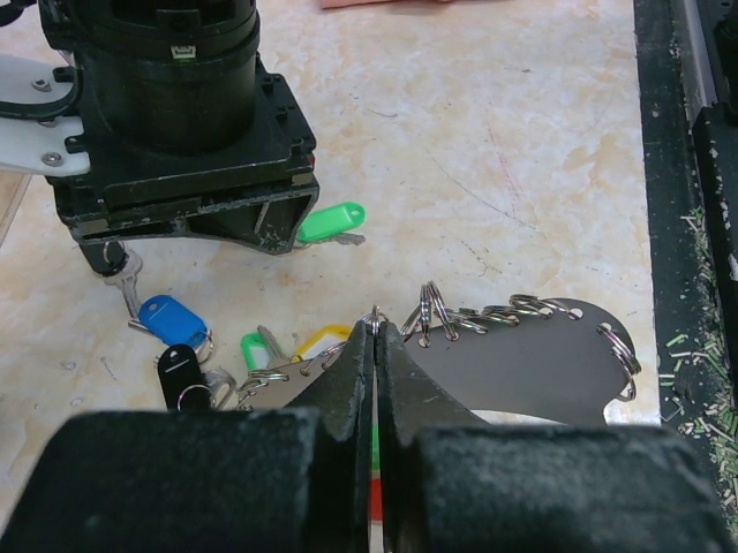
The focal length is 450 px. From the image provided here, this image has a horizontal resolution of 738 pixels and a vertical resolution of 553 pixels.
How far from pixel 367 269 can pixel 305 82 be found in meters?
0.207

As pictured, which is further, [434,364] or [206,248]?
[206,248]

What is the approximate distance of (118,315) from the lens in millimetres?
270

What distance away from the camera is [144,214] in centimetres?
17.1

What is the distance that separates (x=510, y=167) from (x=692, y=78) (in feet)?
0.601

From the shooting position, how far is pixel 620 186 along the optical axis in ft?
0.960

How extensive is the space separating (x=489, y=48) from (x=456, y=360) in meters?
0.299

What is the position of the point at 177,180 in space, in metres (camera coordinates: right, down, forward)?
(-0.072, -0.035, 0.162)

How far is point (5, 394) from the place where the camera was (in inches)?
9.74

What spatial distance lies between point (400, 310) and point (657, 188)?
20.6cm

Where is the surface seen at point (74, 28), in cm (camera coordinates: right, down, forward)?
(-8.9, -7.3, 13.1)

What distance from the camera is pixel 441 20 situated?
1.391 feet

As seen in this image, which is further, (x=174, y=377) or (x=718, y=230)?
(x=718, y=230)

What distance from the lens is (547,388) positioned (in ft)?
0.722

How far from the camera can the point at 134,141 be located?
0.157 m

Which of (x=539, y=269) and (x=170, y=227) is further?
(x=539, y=269)

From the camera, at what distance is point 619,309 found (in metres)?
0.245
